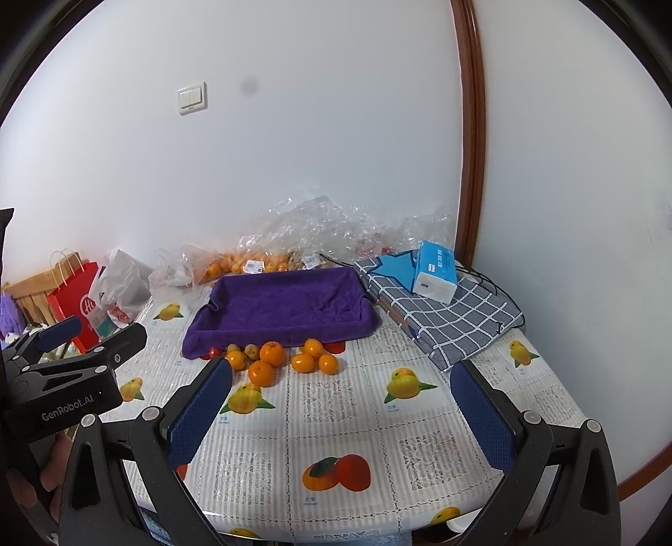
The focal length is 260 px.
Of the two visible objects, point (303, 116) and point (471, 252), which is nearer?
point (303, 116)

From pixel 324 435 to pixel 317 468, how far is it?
50 millimetres

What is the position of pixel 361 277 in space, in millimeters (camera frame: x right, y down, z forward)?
(45, -17, 586)

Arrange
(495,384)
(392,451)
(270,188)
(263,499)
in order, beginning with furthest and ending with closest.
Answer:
1. (270,188)
2. (495,384)
3. (392,451)
4. (263,499)

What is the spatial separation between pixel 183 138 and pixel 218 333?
1.846 feet

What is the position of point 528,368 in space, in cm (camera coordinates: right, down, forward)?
(33.7, 15.0, 35.9)

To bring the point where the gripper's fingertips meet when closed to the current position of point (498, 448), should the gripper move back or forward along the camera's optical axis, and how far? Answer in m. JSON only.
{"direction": "back", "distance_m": 0.067}

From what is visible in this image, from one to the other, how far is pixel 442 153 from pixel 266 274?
0.608m

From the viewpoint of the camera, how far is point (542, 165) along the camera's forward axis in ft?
1.359

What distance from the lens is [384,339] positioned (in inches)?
18.09

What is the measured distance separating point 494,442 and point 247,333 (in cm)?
42.7

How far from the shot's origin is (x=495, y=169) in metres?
0.583

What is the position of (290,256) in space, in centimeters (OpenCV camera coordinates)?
(-13.8, -7.9, 68.7)

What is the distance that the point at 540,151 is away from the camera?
15.92 inches

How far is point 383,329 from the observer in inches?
19.09

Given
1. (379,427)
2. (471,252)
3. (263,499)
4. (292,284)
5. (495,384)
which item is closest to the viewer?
(263,499)

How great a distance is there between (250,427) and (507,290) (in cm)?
70.8

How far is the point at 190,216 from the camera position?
2.181 ft

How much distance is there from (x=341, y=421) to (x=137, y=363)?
422mm

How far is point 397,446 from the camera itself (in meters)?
0.283

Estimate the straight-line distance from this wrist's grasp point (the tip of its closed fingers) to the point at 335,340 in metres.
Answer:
0.330

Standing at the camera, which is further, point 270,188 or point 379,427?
point 270,188

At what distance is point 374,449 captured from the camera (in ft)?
0.929

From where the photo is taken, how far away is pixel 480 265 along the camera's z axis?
29.39 inches

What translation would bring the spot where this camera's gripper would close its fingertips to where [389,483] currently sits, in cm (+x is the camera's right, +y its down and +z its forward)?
(5.7, 20.2, 11.0)

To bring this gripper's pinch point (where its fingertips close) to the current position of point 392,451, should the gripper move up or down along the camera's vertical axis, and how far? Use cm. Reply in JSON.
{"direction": "down", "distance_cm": 17.7}

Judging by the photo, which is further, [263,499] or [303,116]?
[303,116]
